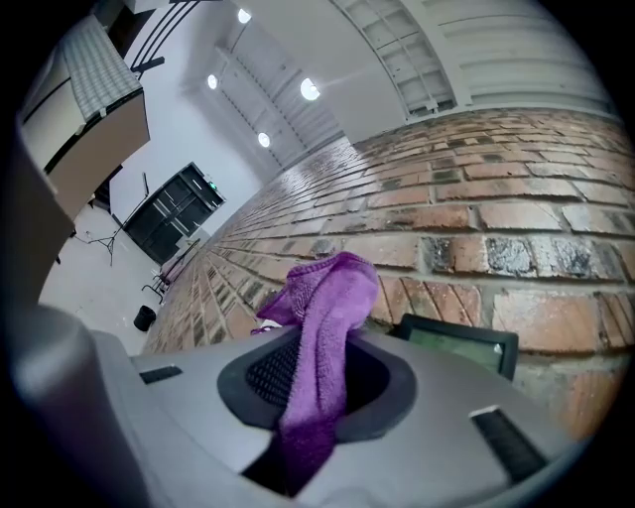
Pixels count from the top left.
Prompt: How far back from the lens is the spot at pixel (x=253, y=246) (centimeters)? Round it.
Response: 52 centimeters.

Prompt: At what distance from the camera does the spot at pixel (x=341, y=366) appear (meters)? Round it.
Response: 0.08 meters.

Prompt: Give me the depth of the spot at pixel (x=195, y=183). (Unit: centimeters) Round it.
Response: 407 centimeters.

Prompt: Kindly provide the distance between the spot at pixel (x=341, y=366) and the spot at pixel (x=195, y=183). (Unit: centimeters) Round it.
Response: 629 centimeters.

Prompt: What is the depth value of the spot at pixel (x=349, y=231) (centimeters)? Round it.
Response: 25 centimeters.

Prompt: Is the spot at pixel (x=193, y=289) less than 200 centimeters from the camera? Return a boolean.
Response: True

